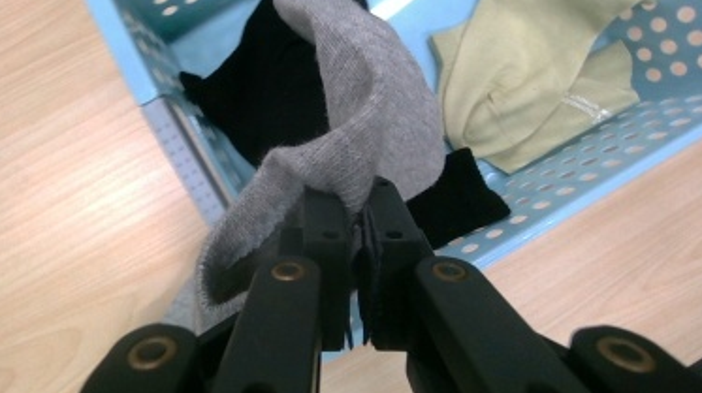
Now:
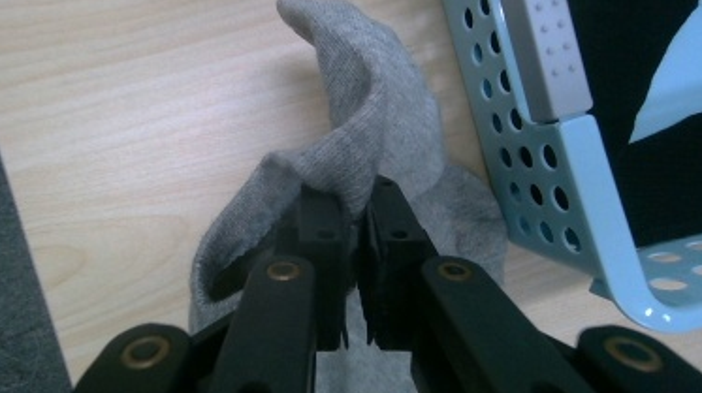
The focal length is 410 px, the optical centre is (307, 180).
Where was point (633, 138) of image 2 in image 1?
hidden
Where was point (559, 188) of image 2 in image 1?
hidden
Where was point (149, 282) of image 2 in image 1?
[64, 378]
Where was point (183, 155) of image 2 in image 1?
[63, 286]
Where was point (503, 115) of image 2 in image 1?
hidden
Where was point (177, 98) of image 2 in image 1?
[49, 249]
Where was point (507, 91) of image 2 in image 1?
hidden
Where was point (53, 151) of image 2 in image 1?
out of view
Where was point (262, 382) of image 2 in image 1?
on the gripper
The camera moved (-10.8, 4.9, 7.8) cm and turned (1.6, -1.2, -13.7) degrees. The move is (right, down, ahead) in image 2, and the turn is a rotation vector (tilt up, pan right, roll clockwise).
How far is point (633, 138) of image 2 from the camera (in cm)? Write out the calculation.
Same point in image 1: hidden, so can't triangulate
Depth ≈ 19.5 cm
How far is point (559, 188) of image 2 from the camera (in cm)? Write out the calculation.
Same point in image 1: hidden, so can't triangulate
Depth ≈ 14.5 cm
